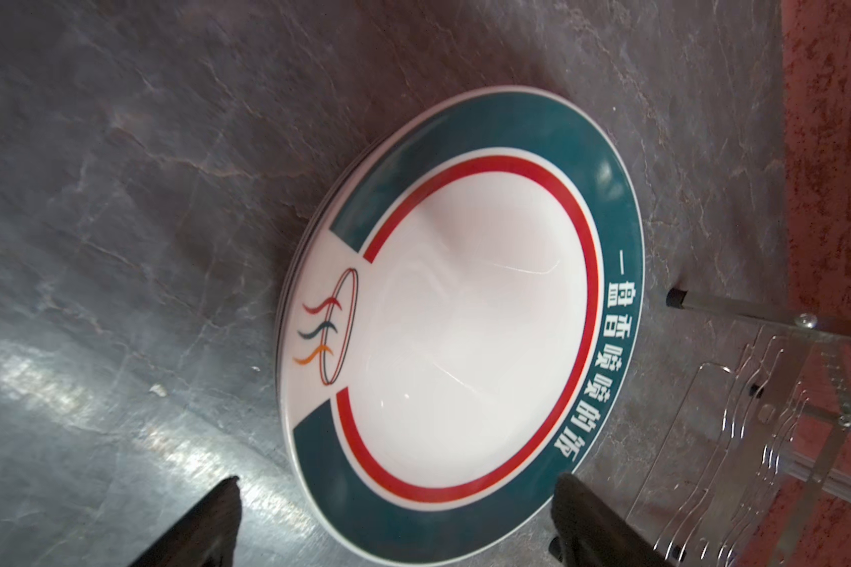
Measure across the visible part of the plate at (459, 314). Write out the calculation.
True span ≈ 18.6 cm
Edge pixels: (383, 562), (531, 88)
Apparent span = √((531 − 383)² + (562 − 88)²) = 497 px
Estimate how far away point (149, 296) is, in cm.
12.1
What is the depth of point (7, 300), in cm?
10.5
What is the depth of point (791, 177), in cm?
36.6
